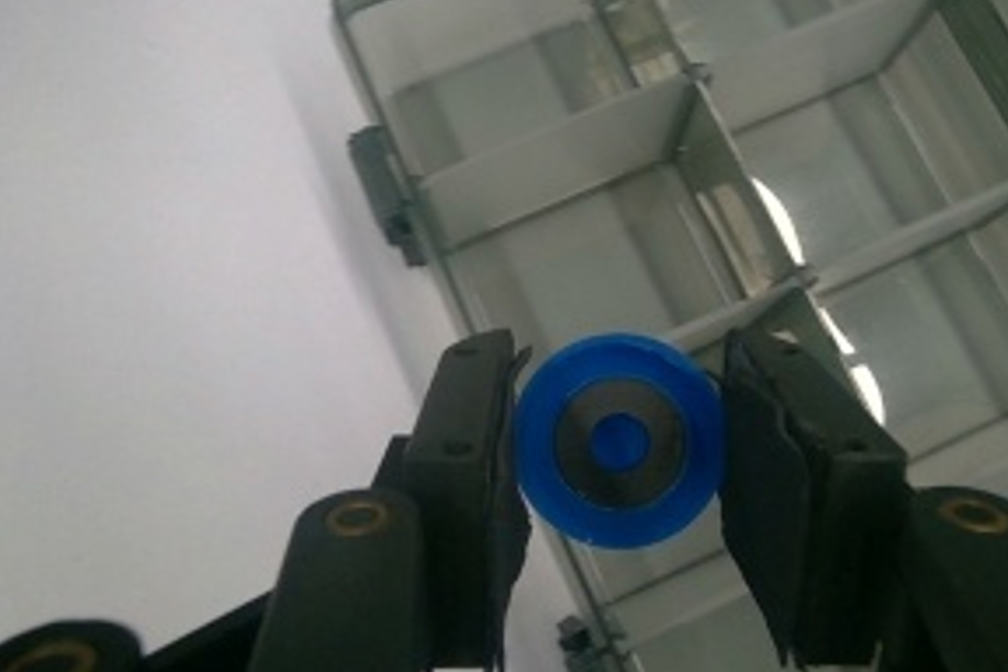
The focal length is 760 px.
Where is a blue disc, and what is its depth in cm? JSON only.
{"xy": [617, 407], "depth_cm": 9.3}
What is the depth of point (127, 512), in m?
0.182
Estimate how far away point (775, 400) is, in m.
0.082
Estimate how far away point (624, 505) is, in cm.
9.4
